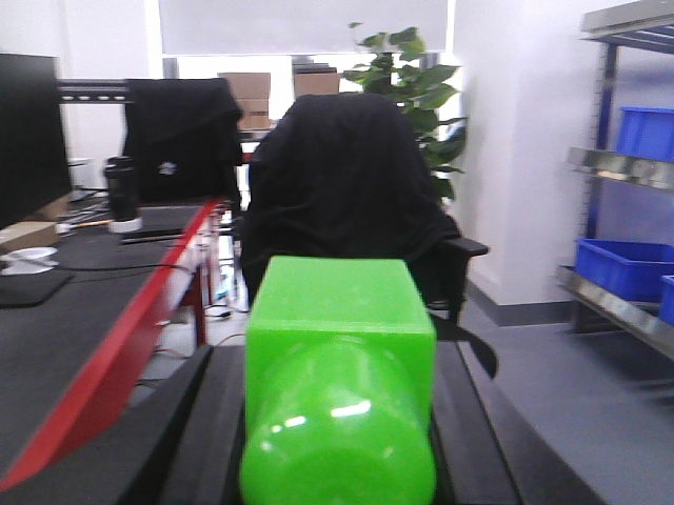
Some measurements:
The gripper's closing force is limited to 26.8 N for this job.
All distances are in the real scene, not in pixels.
What distance separates the spot at pixel (542,244) from the spot at pixel (642,370)? No need to be exact. Tell me briefly.
Answer:
Roughly 75 centimeters.
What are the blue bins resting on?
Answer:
The shelves on the right
Between the spot at pixel (671,437) and the bright green block at (339,304), what's the distance? No need to be exact. Tell me briefly.
Answer:
About 236 centimeters, straight-line.
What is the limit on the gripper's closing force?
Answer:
26.8 N
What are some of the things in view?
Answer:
A green block, chair, desk, plant, shelves and blue bins
I want to know how far the spot at pixel (637,239) is from the camera. No need to be exact. Answer in a sentence.
Answer:
I'd say 274 centimeters.
What's the depth of the bright green block at (339,304) in this frame? No need to be exact. Answer in a sentence.
Answer:
That's 9 centimeters.
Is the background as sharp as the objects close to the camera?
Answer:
No, the background looks softer and slightly blurred.
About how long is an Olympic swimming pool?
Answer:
50 metres
